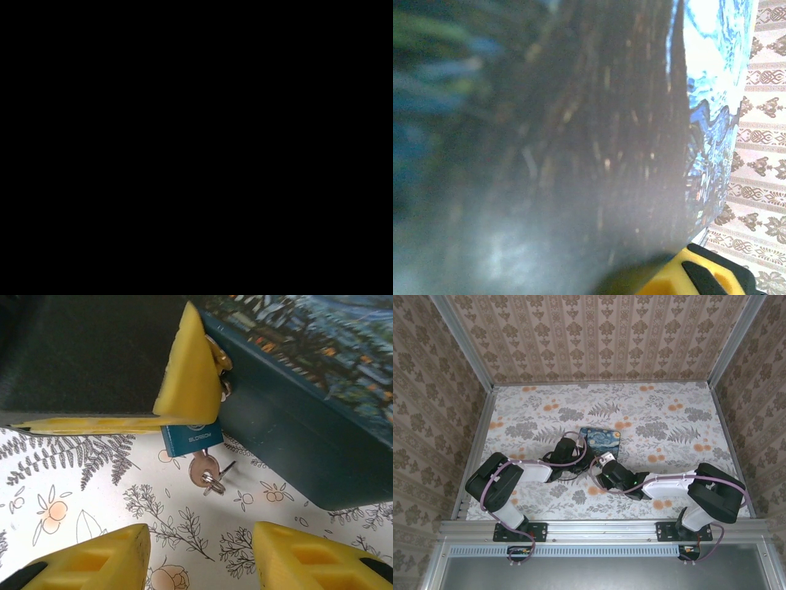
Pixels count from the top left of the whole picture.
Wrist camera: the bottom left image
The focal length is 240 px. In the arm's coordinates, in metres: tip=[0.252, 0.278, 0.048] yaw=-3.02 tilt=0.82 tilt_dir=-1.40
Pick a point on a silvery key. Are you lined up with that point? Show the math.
Silvery key: pixel (203, 470)
Going straight down, the gripper lands at: (204, 534)
Error right in the image ≈ 0.000 m
Error up in the image ≈ 0.032 m
Image right, in the arm's axes = (cos(yaw), sin(yaw)) = (cos(-3.02), sin(-3.02)) = (-0.993, -0.121)
Image up, in the arm's axes = (-sin(yaw), cos(yaw)) = (0.121, -0.993)
Move = error right × image right + error up × image up = 0.000 × (-0.993, -0.121) + 0.032 × (0.121, -0.993) = (0.004, -0.032) m
New position = tip + move = (0.252, 0.278) + (0.004, -0.032) = (0.256, 0.246) m
Length of the move = √(0.004² + (-0.032)²) = 0.032 m
Lined up (within 0.02 m)? 0.032 ≥ 0.02, so no
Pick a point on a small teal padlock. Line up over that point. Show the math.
Small teal padlock: pixel (192, 439)
Going straight down, the gripper lands at: (204, 534)
Error right in the image ≈ -0.002 m
Error up in the image ≈ 0.033 m
Image right, in the arm's axes = (cos(yaw), sin(yaw)) = (cos(-3.02), sin(-3.02)) = (-0.993, -0.121)
Image up, in the arm's axes = (-sin(yaw), cos(yaw)) = (0.121, -0.993)
Move = error right × image right + error up × image up = -0.002 × (-0.993, -0.121) + 0.033 × (0.121, -0.993) = (0.006, -0.033) m
New position = tip + move = (0.252, 0.278) + (0.006, -0.033) = (0.258, 0.245) m
Length of the move = √(0.006² + (-0.033)²) = 0.034 m
Lined up before the move (within 0.02 m)? 0.034 ≥ 0.02, so no
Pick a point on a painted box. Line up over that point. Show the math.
Painted box: pixel (295, 418)
Going straight down, the gripper lands at: (204, 534)
Error right in the image ≈ 0.034 m
Error up in the image ≈ 0.035 m
Image right, in the arm's axes = (cos(yaw), sin(yaw)) = (cos(-3.02), sin(-3.02)) = (-0.993, -0.121)
Image up, in the arm's axes = (-sin(yaw), cos(yaw)) = (0.121, -0.993)
Move = error right × image right + error up × image up = 0.034 × (-0.993, -0.121) + 0.035 × (0.121, -0.993) = (-0.030, -0.039) m
New position = tip + move = (0.252, 0.278) + (-0.030, -0.039) = (0.222, 0.239) m
Length of the move = √((-0.030)² + (-0.039)²) = 0.049 m
Lined up before the move (within 0.02 m)? 0.049 ≥ 0.02, so no
